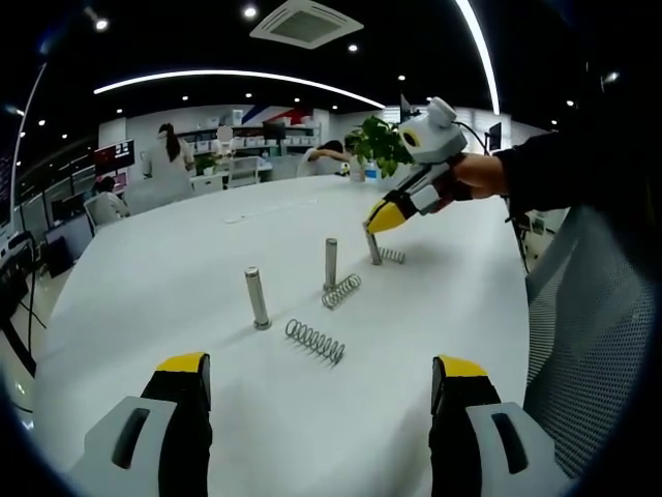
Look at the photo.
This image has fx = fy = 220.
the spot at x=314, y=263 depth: 0.299 m.
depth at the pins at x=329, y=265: 0.227 m.
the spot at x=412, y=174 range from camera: 0.280 m.
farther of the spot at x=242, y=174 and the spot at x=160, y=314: The spot at x=242, y=174.
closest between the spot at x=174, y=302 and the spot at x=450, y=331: The spot at x=450, y=331.
